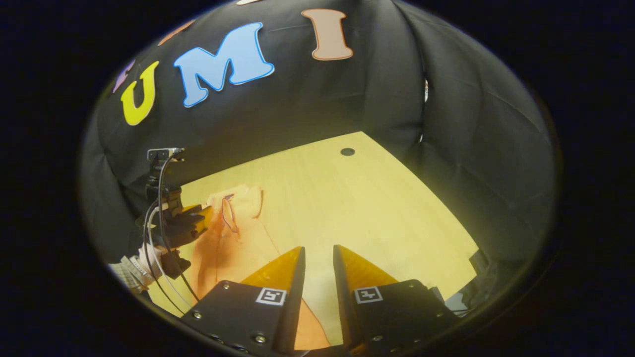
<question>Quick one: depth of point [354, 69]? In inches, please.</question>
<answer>17.3</answer>
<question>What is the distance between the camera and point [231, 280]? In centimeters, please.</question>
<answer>25.6</answer>
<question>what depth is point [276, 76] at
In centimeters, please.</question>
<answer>39.9</answer>
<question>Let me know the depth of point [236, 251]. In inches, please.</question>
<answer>12.7</answer>
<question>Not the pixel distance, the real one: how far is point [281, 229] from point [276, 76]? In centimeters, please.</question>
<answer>53.0</answer>
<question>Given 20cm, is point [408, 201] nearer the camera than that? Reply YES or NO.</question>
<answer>NO</answer>
